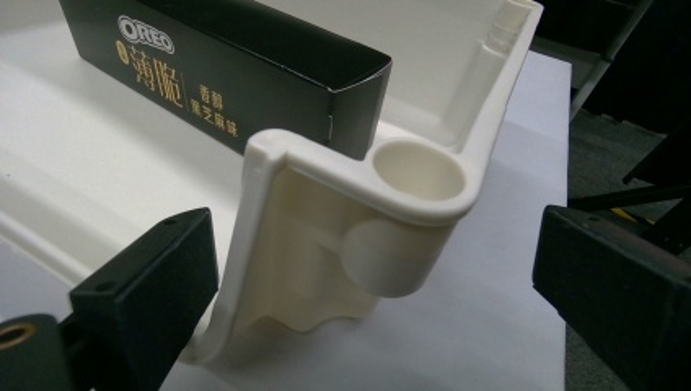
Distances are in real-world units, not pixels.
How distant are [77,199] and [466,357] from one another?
0.163m

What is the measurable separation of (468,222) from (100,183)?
0.170 metres

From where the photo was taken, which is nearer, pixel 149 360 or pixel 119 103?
pixel 149 360

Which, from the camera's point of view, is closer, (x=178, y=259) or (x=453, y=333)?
(x=178, y=259)

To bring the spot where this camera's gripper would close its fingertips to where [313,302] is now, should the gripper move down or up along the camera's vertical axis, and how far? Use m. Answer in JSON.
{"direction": "down", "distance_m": 0.024}

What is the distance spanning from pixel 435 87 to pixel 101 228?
0.642ft

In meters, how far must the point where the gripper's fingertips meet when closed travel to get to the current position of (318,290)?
0.031

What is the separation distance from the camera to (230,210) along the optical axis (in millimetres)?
153

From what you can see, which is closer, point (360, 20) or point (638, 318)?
point (638, 318)

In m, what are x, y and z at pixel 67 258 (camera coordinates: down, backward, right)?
(0.017, -0.094, -0.074)

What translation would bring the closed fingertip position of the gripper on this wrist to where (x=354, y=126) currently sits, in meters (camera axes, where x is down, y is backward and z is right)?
(-0.036, -0.038, -0.005)

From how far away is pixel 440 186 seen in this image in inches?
2.55

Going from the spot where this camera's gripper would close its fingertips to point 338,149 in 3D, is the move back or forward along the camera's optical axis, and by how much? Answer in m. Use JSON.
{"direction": "forward", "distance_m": 0.037}

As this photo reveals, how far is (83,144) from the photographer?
166mm

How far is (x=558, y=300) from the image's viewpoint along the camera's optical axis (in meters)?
0.083

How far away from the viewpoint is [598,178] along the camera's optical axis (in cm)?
160.4

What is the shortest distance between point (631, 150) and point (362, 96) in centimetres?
231.4

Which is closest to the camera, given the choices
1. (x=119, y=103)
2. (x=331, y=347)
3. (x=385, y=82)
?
(x=331, y=347)

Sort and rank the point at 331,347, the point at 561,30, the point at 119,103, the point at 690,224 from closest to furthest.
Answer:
the point at 331,347
the point at 119,103
the point at 690,224
the point at 561,30

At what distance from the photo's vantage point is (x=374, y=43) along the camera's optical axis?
0.758 feet

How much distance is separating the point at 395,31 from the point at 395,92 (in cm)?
3.8

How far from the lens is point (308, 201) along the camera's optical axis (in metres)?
0.063

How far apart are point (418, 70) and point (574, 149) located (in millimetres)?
1899

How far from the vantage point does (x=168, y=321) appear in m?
0.069

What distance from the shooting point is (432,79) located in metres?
0.226

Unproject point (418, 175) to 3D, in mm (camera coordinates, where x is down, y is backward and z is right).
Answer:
(-4, -68, 14)

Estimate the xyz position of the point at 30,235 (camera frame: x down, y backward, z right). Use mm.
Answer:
(11, -100, -90)
